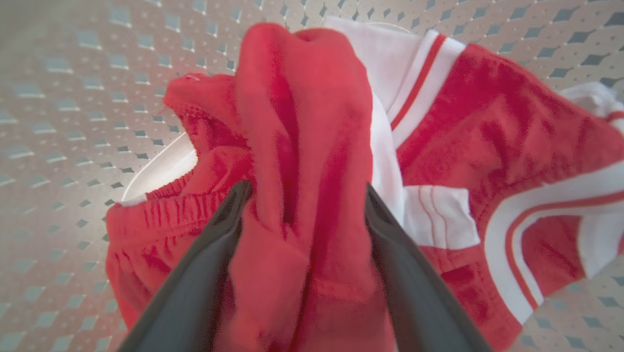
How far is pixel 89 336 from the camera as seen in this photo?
0.389ft

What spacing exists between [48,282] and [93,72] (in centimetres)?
9.2

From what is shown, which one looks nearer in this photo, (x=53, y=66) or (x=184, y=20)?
(x=53, y=66)

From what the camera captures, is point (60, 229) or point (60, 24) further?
point (60, 229)

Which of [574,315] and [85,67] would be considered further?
[574,315]

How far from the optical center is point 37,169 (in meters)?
0.105

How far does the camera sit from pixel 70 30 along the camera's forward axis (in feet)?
0.264

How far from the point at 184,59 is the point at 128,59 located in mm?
27

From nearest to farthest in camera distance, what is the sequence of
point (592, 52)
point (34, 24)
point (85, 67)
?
point (34, 24)
point (85, 67)
point (592, 52)

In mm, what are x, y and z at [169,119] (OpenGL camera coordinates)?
(-83, 33, -154)

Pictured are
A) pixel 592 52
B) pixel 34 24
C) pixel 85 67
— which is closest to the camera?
pixel 34 24

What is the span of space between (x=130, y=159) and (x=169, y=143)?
25 millimetres

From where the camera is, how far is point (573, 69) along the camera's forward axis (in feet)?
0.409

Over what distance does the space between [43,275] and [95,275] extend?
2.5 centimetres

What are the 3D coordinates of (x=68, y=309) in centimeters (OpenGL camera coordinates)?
(-11.0, -6.0, -11.5)

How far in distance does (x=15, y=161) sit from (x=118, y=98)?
0.044 meters

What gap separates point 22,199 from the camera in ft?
0.336

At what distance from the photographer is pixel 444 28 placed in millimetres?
162

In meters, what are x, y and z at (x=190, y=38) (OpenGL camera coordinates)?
(-0.056, 0.063, -0.118)

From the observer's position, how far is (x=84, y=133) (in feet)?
0.377

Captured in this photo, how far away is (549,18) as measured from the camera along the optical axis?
12.0cm

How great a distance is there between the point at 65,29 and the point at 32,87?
0.079 ft

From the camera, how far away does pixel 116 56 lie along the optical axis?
0.100 meters
